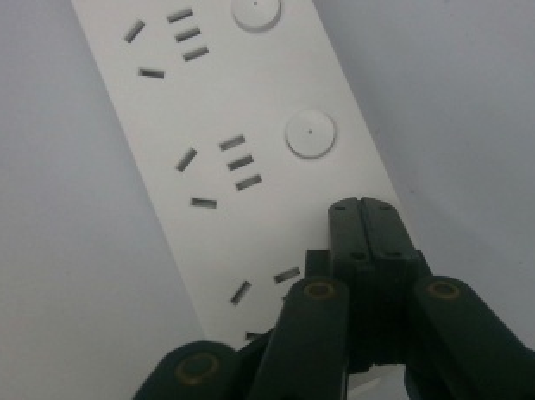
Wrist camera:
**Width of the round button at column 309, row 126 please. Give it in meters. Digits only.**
0.013

